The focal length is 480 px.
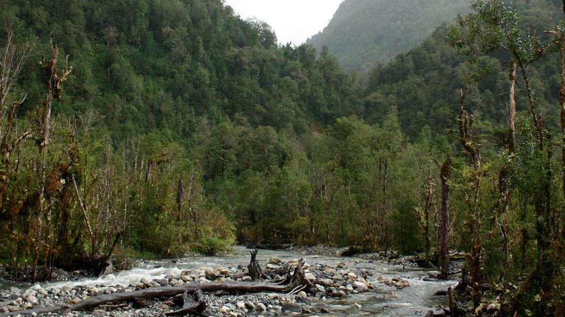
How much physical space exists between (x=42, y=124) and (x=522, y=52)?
16701 mm

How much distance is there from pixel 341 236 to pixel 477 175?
35.1 meters

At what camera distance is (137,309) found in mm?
13590

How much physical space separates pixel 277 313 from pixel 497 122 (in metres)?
72.4

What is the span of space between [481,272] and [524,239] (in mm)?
1770

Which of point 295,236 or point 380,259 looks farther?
point 295,236

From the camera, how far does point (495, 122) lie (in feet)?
246

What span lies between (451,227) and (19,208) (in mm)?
20609

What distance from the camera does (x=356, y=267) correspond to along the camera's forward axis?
91.0 ft

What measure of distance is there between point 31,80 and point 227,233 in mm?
50711

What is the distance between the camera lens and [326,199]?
167 feet

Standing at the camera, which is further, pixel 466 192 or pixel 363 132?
pixel 363 132

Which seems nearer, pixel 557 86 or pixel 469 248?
pixel 469 248

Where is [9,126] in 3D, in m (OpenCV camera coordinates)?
(-9.14, -1.06, 15.69)

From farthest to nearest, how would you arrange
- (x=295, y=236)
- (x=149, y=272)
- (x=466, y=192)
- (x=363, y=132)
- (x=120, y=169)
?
(x=363, y=132) > (x=295, y=236) > (x=120, y=169) > (x=149, y=272) > (x=466, y=192)

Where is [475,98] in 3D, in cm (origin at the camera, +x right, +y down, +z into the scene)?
(3133, -986, 7816)

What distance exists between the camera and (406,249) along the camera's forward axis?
35405 millimetres

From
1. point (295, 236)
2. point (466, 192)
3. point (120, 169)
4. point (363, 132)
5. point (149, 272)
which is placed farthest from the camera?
point (363, 132)

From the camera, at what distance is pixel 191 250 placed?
3618 cm

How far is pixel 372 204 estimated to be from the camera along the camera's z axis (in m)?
43.7

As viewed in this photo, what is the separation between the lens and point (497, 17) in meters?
14.4

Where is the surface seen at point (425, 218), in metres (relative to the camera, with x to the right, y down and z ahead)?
(7.88, 3.30, 26.74)

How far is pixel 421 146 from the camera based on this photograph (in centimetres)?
6160
